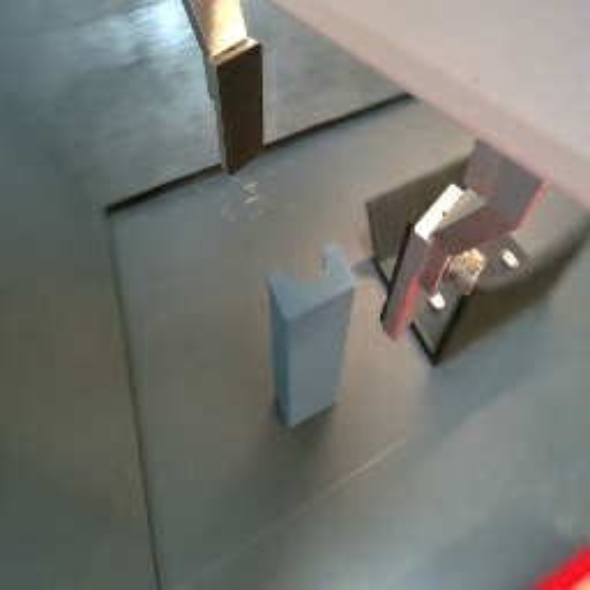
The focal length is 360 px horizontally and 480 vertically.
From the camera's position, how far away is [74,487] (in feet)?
0.630

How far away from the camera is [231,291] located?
0.298m

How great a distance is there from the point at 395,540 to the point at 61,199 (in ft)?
1.033

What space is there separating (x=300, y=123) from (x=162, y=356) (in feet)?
0.743

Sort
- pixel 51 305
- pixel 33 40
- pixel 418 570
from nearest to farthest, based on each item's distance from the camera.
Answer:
pixel 418 570 → pixel 51 305 → pixel 33 40

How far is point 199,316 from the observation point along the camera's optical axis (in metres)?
0.287

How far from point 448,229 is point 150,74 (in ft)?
1.063

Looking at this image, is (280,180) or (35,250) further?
(280,180)

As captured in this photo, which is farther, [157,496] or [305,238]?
[305,238]

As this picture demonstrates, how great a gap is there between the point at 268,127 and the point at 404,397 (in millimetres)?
238

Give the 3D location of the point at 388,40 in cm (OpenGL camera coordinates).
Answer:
(2.0, 3.9, -7.2)

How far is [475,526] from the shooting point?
0.217 metres

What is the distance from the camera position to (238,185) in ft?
1.168

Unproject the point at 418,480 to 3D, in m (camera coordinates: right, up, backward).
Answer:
(0.083, -0.088, -0.229)

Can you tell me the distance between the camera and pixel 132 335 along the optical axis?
11.04 inches

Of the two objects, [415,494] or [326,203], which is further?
[326,203]

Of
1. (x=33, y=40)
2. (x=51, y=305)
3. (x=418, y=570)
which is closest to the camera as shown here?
(x=418, y=570)

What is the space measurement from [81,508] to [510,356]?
292 mm

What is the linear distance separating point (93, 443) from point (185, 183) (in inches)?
8.19

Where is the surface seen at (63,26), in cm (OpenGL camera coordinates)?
(-19.6, 17.7, -31.1)

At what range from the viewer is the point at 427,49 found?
0.068 metres

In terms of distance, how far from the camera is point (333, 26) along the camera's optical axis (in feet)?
0.265

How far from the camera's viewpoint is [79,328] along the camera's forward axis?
0.806 ft
